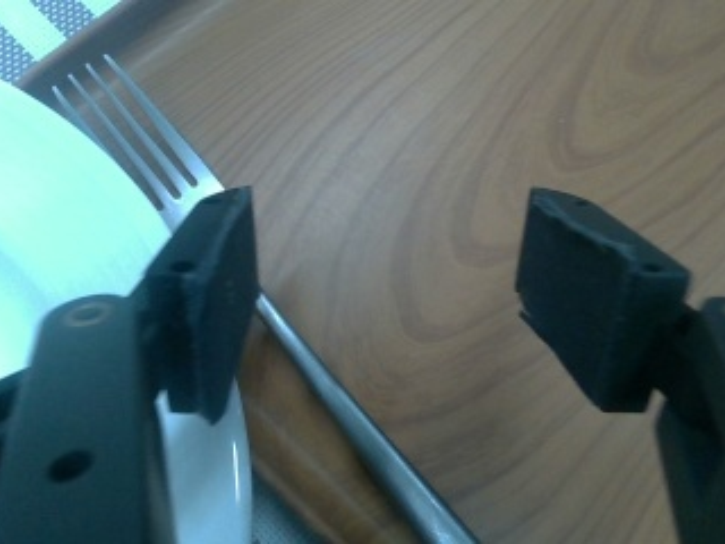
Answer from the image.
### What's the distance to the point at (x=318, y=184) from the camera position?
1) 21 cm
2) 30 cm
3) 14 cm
3) 14 cm

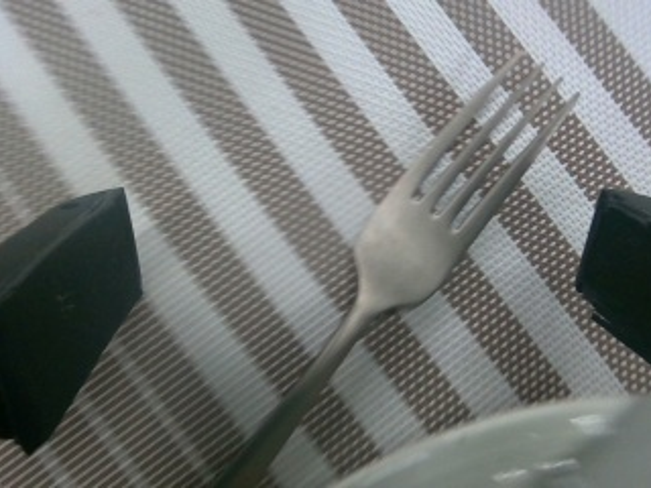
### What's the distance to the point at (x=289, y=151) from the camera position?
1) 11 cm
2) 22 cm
1) 11 cm

